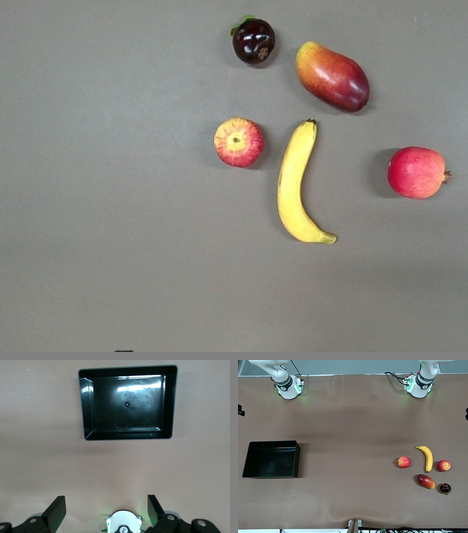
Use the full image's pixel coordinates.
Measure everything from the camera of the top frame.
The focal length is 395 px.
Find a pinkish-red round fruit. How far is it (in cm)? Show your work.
Pixel: (418, 172)
Edges: (419, 147), (419, 198)
Size in the image = 198 − 147 = 51 px
Real size ≈ 7.2 cm
Depth = focal length × real size / size in the image = 395 × 7.2 / 51 = 55.8 cm
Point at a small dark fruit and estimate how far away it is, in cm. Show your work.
Pixel: (253, 40)
Edges: (250, 19), (258, 63)
Size in the image = √((258 − 250)² + (63 − 19)²) = 45 px
Real size ≈ 5.9 cm
Depth = focal length × real size / size in the image = 395 × 5.9 / 45 = 51.8 cm
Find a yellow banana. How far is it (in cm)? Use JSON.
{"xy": [295, 182], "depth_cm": 58.8}
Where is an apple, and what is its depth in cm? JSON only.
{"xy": [240, 142], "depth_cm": 55.6}
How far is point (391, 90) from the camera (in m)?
0.59
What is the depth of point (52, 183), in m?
0.65
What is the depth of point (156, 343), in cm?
68.6
